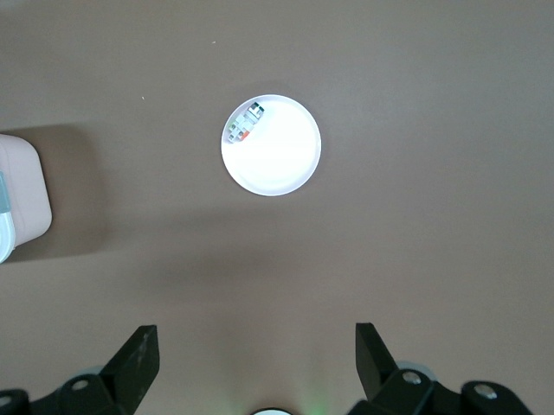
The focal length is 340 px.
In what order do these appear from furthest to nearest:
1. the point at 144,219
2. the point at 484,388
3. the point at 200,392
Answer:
1. the point at 200,392
2. the point at 144,219
3. the point at 484,388

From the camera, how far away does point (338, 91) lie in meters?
0.62

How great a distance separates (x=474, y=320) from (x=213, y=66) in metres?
0.72

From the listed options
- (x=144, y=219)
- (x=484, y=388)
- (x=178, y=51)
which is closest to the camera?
(x=484, y=388)

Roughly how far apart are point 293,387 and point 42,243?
23.61 inches

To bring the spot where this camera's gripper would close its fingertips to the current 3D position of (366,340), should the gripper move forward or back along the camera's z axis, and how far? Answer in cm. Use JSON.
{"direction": "back", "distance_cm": 3.1}

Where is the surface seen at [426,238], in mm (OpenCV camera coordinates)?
(290, 58, 658)

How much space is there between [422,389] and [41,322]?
32.80 inches

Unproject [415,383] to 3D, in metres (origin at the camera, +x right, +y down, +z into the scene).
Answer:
(0.041, 0.053, 0.101)

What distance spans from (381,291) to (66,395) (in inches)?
25.52

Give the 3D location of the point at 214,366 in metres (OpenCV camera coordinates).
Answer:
(-0.138, 0.335, 0.710)

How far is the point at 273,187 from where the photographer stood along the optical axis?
0.64 m

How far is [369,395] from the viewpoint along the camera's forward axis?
138mm

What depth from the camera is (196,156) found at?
641mm

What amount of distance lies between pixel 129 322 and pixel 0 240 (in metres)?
0.29

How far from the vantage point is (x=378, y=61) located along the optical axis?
0.61 m

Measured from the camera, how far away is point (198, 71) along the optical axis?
0.62 metres

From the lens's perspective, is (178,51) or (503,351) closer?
(178,51)

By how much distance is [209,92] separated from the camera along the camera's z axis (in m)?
0.62

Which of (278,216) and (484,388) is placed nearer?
(484,388)

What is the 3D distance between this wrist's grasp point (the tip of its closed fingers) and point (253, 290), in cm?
53.0

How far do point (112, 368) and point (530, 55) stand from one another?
78.1cm

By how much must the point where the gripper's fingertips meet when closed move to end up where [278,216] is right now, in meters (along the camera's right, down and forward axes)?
(0.009, -0.045, 0.493)

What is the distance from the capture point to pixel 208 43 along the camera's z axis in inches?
23.94

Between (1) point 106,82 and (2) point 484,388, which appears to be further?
(1) point 106,82

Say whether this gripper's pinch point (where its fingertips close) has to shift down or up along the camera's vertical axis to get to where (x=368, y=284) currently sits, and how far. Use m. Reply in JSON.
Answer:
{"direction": "down", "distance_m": 0.094}

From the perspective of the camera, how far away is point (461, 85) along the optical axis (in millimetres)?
612
